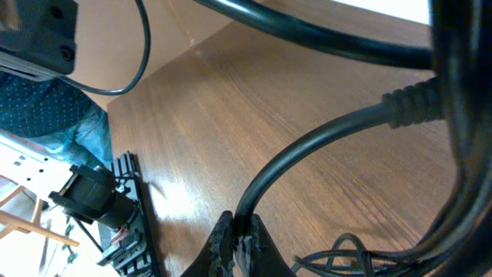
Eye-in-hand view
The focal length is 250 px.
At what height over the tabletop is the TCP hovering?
Approx. 30.4 centimetres
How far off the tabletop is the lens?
Approx. 39.2 centimetres
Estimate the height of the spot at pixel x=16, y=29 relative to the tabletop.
Approx. 38.0 centimetres
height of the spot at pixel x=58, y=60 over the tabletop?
Approx. 36.1 centimetres
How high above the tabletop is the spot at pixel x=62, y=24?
Approx. 37.1 centimetres
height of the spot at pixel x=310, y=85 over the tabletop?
Approx. 0.0 centimetres
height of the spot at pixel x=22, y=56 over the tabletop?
Approx. 37.2 centimetres
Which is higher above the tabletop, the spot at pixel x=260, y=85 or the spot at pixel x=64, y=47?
The spot at pixel x=64, y=47
